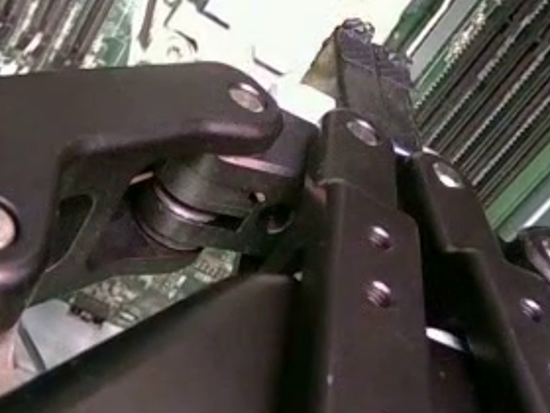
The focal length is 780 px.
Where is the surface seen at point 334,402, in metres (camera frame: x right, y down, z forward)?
(0.005, 0.016, 0.067)

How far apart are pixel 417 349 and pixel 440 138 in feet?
0.502

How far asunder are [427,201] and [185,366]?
55 millimetres

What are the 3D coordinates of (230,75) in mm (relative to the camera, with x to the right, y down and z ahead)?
(-7, -20, 116)

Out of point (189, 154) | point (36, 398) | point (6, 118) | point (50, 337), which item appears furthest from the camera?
point (50, 337)

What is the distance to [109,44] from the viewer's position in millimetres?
214

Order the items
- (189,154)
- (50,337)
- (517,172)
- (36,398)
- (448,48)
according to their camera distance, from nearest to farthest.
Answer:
1. (36,398)
2. (189,154)
3. (448,48)
4. (517,172)
5. (50,337)

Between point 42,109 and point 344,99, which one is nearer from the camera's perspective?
point 42,109

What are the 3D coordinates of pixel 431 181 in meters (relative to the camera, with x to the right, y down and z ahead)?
(0.024, -0.004, 0.120)

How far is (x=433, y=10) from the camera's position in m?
0.199

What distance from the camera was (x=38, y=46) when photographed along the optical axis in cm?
21.0

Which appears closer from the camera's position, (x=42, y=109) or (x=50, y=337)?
(x=42, y=109)

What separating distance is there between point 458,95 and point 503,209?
0.043 meters

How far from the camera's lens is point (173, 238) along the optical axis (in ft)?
0.363

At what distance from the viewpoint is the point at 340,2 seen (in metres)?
0.196

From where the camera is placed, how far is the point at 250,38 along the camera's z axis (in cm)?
20.3

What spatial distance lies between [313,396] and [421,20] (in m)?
0.155

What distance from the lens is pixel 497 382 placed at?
85 mm

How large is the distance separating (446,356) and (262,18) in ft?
0.418

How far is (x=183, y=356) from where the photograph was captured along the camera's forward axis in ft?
0.241

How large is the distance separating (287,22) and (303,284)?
12.6cm

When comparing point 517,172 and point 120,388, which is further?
point 517,172

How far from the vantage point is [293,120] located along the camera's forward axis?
12.5 cm
